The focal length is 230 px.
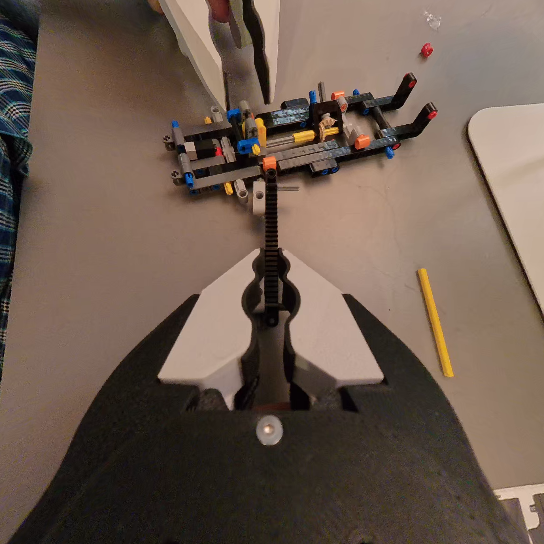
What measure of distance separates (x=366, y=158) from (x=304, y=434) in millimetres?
201

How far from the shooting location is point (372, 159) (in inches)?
7.35

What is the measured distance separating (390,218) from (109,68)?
0.859 feet

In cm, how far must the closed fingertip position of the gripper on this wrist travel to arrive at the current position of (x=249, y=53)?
19.0

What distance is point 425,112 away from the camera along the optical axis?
0.171 metres

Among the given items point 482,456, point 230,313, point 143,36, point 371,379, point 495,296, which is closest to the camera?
point 371,379

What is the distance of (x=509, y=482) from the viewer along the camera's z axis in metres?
0.136

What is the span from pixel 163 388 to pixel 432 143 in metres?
0.254

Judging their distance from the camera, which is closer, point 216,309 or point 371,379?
point 371,379

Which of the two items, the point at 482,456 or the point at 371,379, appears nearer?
the point at 371,379

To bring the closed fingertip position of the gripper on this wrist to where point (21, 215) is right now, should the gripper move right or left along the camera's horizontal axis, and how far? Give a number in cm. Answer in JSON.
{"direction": "left", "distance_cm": 17.3}

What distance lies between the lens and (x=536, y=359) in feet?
0.509

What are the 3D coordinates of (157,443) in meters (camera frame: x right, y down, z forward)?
(-0.024, 0.035, 0.047)

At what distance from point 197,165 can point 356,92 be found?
0.150 m

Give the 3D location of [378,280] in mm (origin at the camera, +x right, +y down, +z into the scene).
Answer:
(76, 6, 163)

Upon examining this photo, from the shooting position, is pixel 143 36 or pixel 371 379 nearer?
pixel 371 379

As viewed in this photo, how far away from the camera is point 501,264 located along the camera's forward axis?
0.171 m

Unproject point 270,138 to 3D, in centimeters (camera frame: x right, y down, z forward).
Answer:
(-0.1, -10.8, 18.5)

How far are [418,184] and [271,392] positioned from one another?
19.1 cm

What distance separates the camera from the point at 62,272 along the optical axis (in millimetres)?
150

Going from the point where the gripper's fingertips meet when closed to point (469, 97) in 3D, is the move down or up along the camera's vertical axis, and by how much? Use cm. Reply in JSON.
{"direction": "up", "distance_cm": 14.5}

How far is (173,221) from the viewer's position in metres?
0.164

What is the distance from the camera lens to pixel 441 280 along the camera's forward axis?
6.50 inches

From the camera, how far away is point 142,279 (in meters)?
0.153

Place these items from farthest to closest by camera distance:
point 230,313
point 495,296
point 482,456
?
point 495,296 → point 482,456 → point 230,313

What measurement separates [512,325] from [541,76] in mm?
251

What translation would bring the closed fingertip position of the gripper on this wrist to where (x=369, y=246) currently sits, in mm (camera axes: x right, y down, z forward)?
(72, -4, 16)
